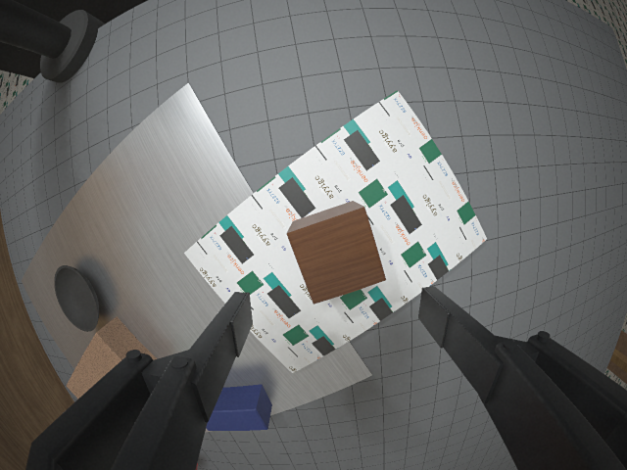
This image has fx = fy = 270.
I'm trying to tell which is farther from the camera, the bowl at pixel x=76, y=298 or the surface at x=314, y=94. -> the bowl at pixel x=76, y=298
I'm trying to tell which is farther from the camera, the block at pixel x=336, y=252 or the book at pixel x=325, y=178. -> the book
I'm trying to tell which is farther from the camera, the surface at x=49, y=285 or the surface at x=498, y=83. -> the surface at x=49, y=285
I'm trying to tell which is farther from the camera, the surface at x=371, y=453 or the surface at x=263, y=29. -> the surface at x=371, y=453
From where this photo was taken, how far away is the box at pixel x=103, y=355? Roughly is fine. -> 19 cm
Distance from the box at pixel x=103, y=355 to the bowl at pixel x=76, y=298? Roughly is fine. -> 8 cm
